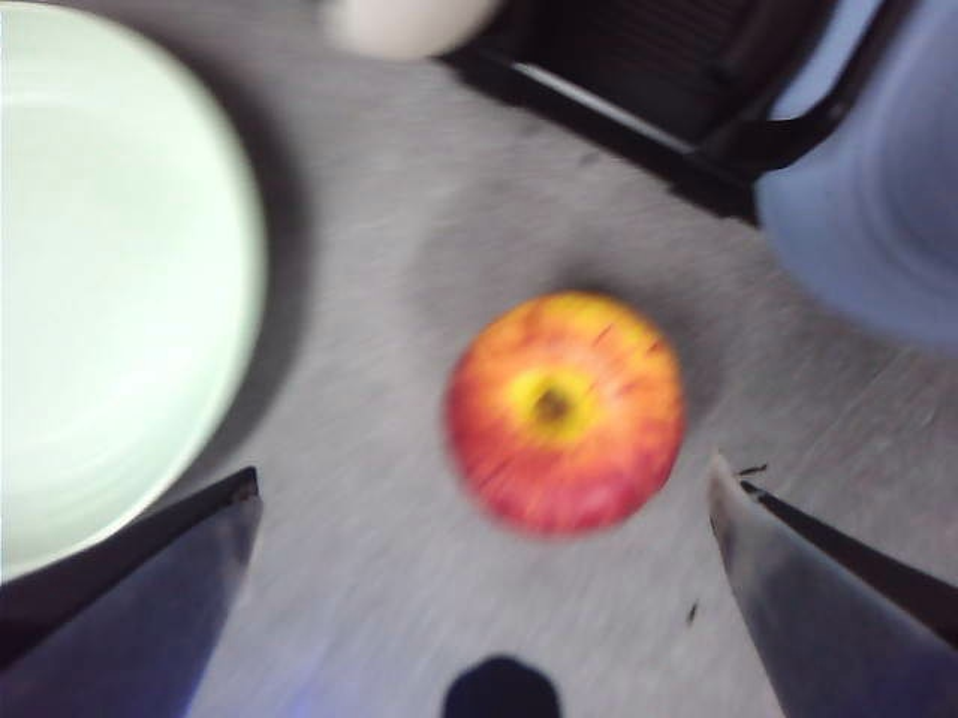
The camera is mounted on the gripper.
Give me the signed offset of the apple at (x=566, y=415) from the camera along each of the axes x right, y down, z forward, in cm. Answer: (2.1, 1.6, 18.4)
